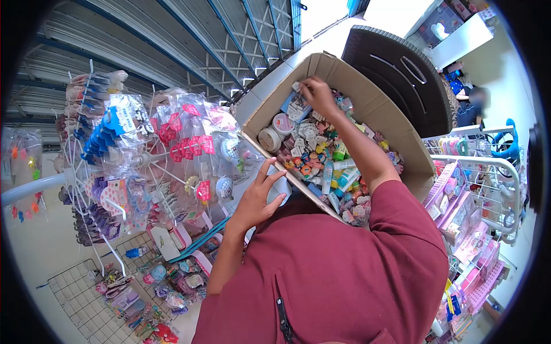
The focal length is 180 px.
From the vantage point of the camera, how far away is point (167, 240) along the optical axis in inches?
30.50

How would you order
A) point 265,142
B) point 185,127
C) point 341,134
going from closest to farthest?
point 185,127, point 341,134, point 265,142

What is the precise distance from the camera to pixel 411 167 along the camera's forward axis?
0.518 metres

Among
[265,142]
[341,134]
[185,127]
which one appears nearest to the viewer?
[185,127]

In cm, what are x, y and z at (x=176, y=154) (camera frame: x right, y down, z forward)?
(-23.7, -3.3, 39.6)

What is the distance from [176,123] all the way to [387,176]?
20.46 inches

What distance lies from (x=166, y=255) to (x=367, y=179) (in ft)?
3.318

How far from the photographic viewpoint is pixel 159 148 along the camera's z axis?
43.5 cm

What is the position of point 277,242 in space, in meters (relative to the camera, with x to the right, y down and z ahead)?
(0.011, 0.141, 0.313)

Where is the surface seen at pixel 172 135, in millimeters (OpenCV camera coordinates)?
(-254, -84, 398)

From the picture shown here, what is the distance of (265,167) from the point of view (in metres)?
0.417

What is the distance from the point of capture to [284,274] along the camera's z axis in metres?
0.222

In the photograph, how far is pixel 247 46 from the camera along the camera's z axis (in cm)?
100.7

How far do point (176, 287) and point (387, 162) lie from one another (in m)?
1.154

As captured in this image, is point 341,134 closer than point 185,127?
No

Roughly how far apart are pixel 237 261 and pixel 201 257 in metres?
0.573

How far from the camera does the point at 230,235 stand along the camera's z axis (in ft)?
1.259

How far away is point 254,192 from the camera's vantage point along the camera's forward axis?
0.403 meters

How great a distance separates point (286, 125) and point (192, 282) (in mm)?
961

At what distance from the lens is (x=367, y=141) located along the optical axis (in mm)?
377

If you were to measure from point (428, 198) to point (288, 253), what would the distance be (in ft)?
1.789
